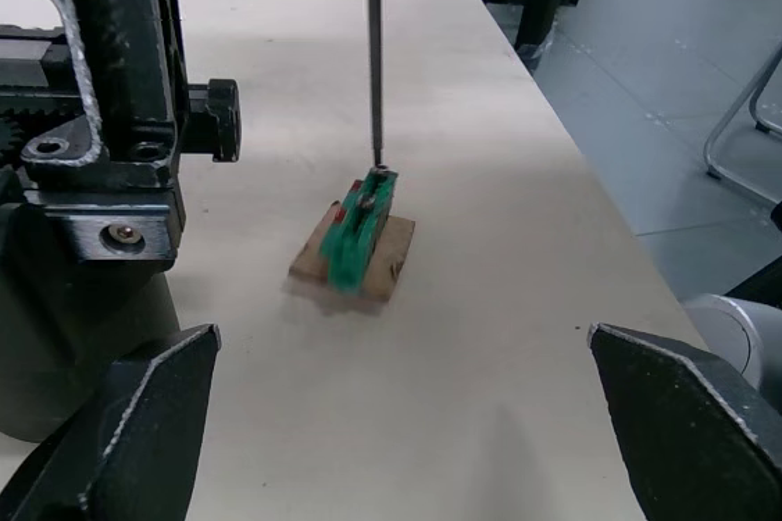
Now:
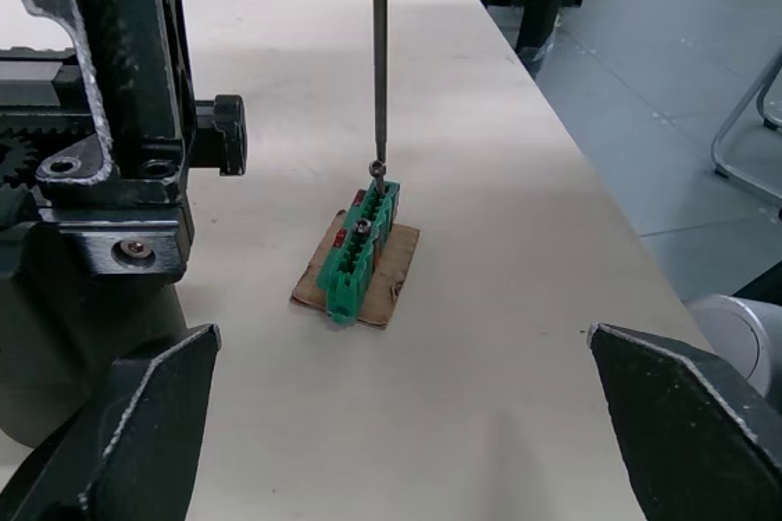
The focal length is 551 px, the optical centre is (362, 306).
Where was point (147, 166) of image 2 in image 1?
[138, 148]
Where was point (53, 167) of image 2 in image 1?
[39, 147]
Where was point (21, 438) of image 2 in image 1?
[5, 428]
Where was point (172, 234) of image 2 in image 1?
[163, 219]
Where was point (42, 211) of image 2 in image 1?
[27, 193]
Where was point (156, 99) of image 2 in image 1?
[147, 78]
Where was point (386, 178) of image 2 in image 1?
[384, 167]
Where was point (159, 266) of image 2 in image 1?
[148, 252]
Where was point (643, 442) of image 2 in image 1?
on the gripper
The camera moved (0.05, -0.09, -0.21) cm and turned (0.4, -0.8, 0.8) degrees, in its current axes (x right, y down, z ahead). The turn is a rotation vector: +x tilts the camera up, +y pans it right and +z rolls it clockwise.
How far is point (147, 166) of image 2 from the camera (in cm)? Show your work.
In image 1: (138, 148)
Lens distortion: small
With the camera's turn undone = (138, 148) rotated by (-0.4, 0.8, -0.8) degrees = (145, 156)
Disparity in y = 156 - 166 = -10 px
Pixels from centre = 156 - 306 = -150 px
Depth = (focal length * move down - pixels from centre * move ahead) / disparity = (551 * (-0.09) - (-150) * (-0.21)) / (-10) = (-49.59 - 31.5) / (-10) = -81.09 / (-10) = 8.1 cm
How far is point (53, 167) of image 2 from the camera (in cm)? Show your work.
In image 1: (39, 147)
Lens distortion: small
With the camera's turn undone = (39, 147) rotated by (-0.4, 0.8, -0.8) degrees = (48, 157)
Disparity in y = 157 - 167 = -10 px
Pixels from centre = 157 - 306 = -149 px
Depth = (focal length * move down - pixels from centre * move ahead) / disparity = (551 * (-0.09) - (-149) * (-0.21)) / (-10) = (-49.59 - 31.29) / (-10) = -80.88 / (-10) = 8.1 cm
